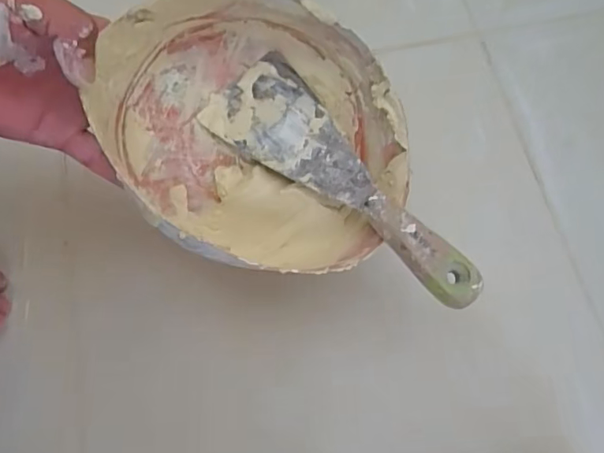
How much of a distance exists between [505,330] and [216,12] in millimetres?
325

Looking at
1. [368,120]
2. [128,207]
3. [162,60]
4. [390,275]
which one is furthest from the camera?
[128,207]

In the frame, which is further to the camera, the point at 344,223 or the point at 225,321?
the point at 225,321

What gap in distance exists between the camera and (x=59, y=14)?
0.26 metres

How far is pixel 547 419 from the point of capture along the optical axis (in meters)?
0.40

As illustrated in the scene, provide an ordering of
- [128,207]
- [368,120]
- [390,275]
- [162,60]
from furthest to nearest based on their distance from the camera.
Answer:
[128,207] > [390,275] > [368,120] > [162,60]

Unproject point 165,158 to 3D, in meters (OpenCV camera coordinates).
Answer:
(-0.085, -0.042, 0.322)

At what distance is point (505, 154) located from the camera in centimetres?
45.7

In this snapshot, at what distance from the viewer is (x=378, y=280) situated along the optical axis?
1.311 feet

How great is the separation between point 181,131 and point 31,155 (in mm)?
213

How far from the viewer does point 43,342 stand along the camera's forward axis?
404 millimetres

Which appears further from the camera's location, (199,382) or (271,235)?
(199,382)

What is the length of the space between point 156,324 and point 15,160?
0.649ft

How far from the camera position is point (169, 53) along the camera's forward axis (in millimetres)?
327

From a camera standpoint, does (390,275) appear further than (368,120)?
Yes

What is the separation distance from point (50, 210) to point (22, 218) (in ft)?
0.08

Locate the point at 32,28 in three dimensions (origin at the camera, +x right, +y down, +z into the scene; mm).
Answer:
(-133, -98, 257)

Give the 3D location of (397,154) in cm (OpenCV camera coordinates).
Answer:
(6.4, -4.8, 34.2)

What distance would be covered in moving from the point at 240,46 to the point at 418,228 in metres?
0.17

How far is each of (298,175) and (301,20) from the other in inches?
3.97

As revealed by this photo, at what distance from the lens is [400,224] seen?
31.3 cm

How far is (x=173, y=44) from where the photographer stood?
1.074 feet

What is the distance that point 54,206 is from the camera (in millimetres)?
443
